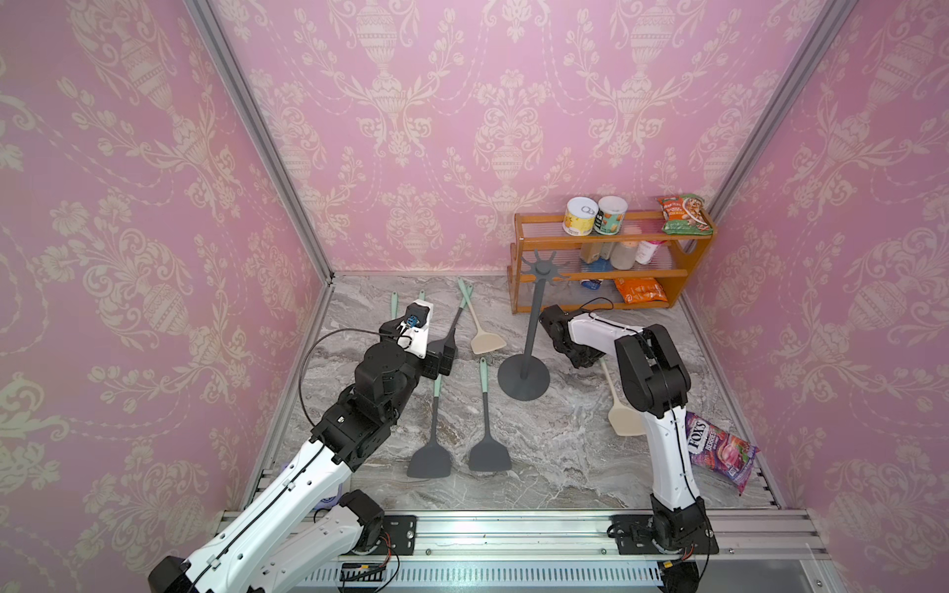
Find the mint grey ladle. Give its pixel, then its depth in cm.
(432, 460), 85.5 cm
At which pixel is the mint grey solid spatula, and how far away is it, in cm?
(491, 454), 83.5 cm
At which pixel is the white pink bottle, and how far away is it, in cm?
(647, 248), 98.5 cm
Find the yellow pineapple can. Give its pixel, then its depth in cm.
(579, 220), 87.7 cm
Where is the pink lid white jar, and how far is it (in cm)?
(624, 255), 101.0 cm
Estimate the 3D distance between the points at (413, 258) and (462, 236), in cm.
19.1
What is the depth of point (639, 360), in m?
0.603
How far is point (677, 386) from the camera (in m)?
0.605
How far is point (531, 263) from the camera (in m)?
0.692
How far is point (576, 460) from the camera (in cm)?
85.0
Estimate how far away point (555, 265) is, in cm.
68.4
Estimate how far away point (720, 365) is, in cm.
106.5
